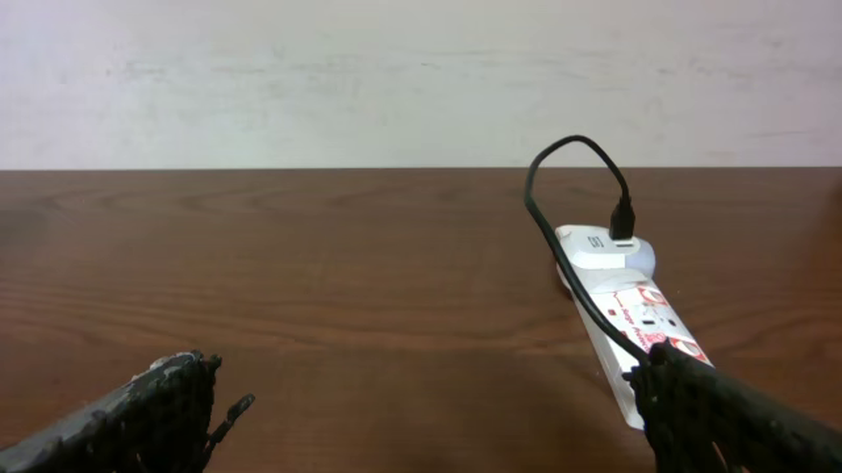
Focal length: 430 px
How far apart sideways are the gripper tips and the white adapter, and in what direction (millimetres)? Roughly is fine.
150 to the right
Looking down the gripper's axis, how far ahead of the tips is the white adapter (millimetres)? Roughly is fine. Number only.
221
